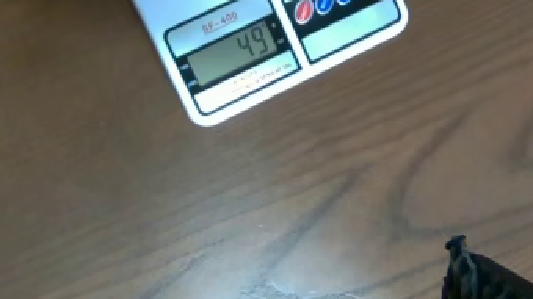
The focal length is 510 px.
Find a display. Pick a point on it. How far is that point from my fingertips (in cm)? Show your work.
Where the fingertips would meet: pixel (213, 281), depth ≈ 9.5 cm
Display: pixel (242, 47), depth ≈ 30.3 cm
Ahead = object depth − fingertip depth = 30.3 − 9.5 = 20.8 cm
Right of the fingertips ≈ 1.5 cm
Down from the fingertips ≈ -6.6 cm
Straight-line distance = √(ahead² + right² + down²) = √(20.8² + 1.5² + (-6.6)²) = 21.9 cm
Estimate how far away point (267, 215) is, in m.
0.316
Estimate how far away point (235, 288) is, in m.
0.311
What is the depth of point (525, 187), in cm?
33.7
